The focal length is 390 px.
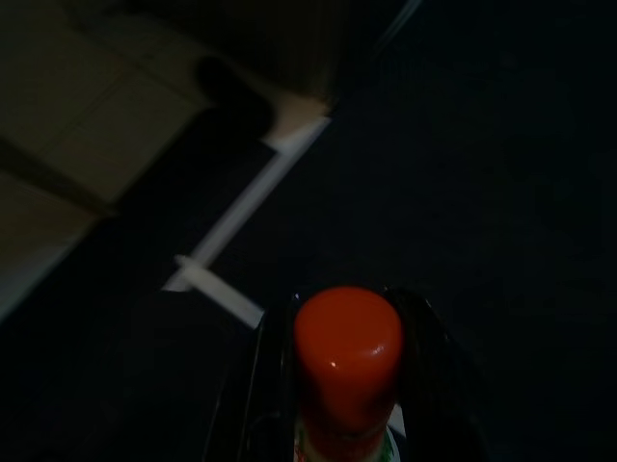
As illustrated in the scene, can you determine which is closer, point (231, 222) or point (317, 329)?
point (317, 329)

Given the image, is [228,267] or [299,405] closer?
[299,405]

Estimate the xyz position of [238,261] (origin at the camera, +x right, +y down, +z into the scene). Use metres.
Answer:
(-0.076, 0.039, 0.433)

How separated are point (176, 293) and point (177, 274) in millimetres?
20

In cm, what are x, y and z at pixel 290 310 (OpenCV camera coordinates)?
(-0.4, 1.8, 8.6)

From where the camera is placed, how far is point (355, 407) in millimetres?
77

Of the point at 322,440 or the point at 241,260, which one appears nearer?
the point at 322,440

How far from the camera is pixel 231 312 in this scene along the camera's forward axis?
1.365 feet

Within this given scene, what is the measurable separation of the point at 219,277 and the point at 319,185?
0.158 meters

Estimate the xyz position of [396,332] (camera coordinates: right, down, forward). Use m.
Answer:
(0.018, 0.021, 0.078)

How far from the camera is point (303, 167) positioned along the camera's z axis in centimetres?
47.3

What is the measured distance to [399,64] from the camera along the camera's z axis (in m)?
0.521

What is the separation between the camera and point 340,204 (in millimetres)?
458

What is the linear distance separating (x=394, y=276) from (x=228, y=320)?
7.40 inches

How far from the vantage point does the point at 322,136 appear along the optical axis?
1.600 feet

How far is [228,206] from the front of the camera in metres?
0.456

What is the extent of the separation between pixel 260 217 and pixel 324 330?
0.378 meters

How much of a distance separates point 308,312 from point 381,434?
0.040m

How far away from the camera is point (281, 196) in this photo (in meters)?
0.459

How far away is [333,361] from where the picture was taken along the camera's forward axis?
7.3 centimetres
